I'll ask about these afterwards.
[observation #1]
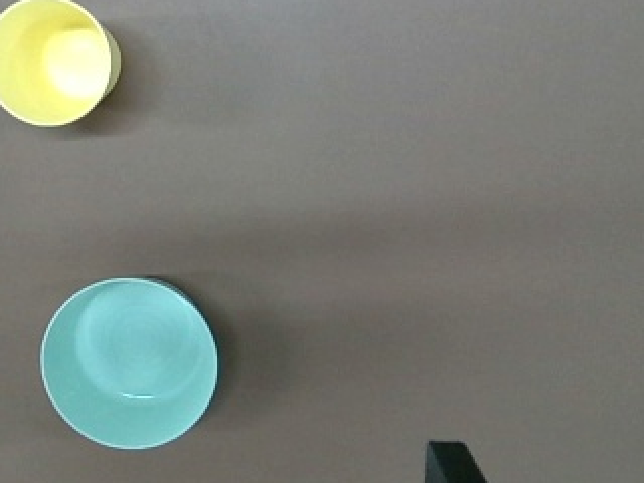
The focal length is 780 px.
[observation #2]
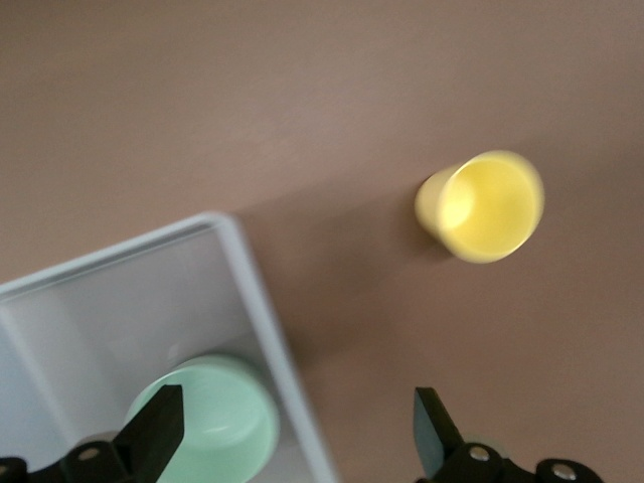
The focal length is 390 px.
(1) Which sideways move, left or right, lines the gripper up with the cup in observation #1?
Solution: left
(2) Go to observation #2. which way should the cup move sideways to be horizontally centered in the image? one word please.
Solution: left
